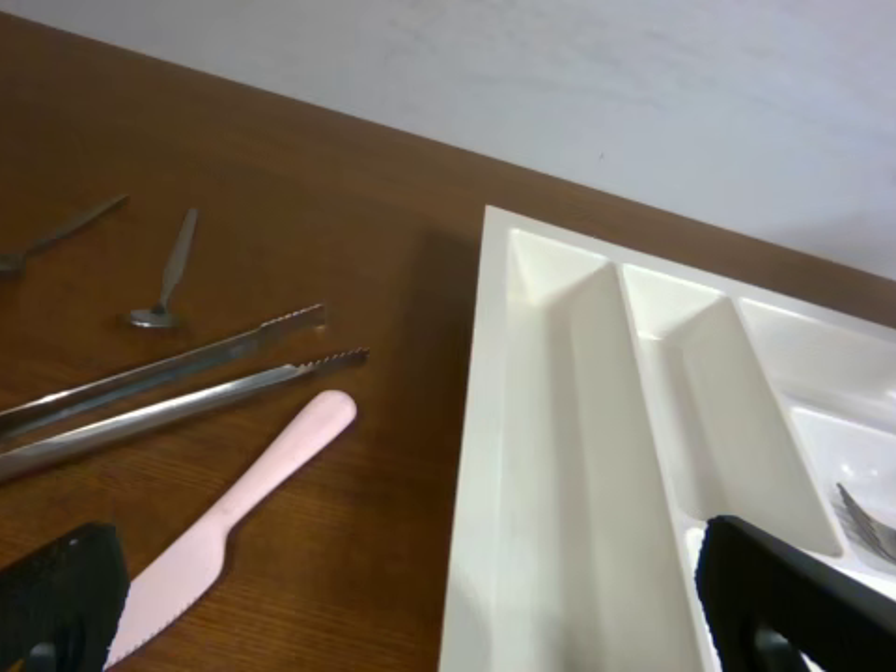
Which way should someone move the pink knife seen at (176, 579) so it appears centred left-to-right in the photo, with the camera unchanged? Return JSON. -> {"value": "right"}
do the fingertips undershoot the pink knife seen at (176, 579) when the gripper goes 7 cm forward? Return JSON. -> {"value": true}
Quick question: up or down in the image to get the gripper away from the pink knife seen at (176, 579)? Return JSON. -> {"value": "up"}
